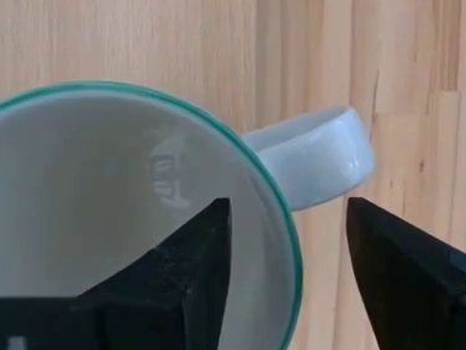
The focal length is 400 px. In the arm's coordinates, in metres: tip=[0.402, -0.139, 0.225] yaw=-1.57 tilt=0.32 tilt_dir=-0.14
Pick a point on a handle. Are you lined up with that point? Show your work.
Handle: pixel (312, 148)
Spot straight below the gripper: (287, 205)
Offset right in the picture ≈ 0.007 m
Offset up in the picture ≈ 0.018 m
Picture right, in the arm's axes = (cos(yaw), sin(yaw)) = (cos(-1.57), sin(-1.57)) = (0.001, -1.000)
Picture up, in the arm's axes = (-sin(yaw), cos(yaw)) = (1.000, 0.001)
Move = offset right · picture right + offset up · picture up = 0.007 · (0.001, -1.000) + 0.018 · (1.000, 0.001) = (0.018, -0.007) m
Goal = tip + move = (0.402, -0.139) + (0.018, -0.007) = (0.420, -0.146) m
Distance to move = √(0.018² + (-0.007)²) = 0.019 m
Lined up (within 0.02 m)? 0.019 < 0.02, so yes
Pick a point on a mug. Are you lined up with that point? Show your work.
Mug: pixel (3, 203)
Spot straight below the gripper: (287, 205)
Offset right in the picture ≈ -0.080 m
Offset up in the picture ≈ 0.003 m
Picture right, in the arm's axes = (cos(yaw), sin(yaw)) = (cos(-1.57), sin(-1.57)) = (0.001, -1.000)
Picture up, in the arm's axes = (-sin(yaw), cos(yaw)) = (1.000, 0.001)
Move = offset right · picture right + offset up · picture up = -0.080 · (0.001, -1.000) + 0.003 · (1.000, 0.001) = (0.003, 0.080) m
Goal = tip + move = (0.402, -0.139) + (0.003, 0.080) = (0.405, -0.059) m
Distance to move = √(0.003² + 0.080²) = 0.080 m
Lined up (within 0.02 m)? 0.080 ≥ 0.02, so no
